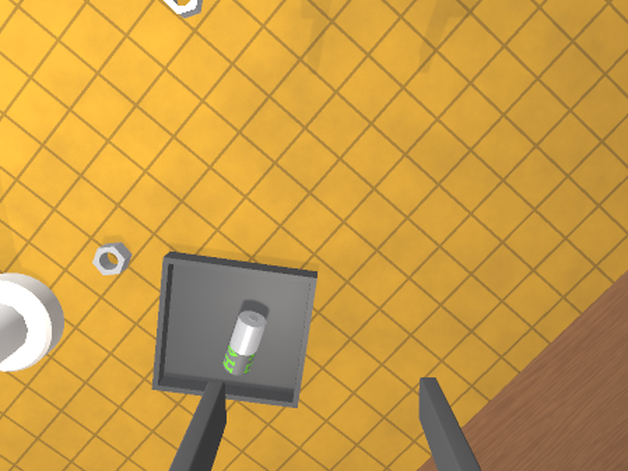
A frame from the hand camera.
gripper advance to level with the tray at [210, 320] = 22.3 cm
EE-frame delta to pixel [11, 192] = left by 27.9 cm, up by 4.2 cm, forward by 22.2 cm
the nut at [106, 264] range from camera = 34.9 cm
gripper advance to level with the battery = 19.7 cm
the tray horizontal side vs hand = left
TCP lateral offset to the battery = left by 6.8 cm
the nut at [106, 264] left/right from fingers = left by 19.5 cm
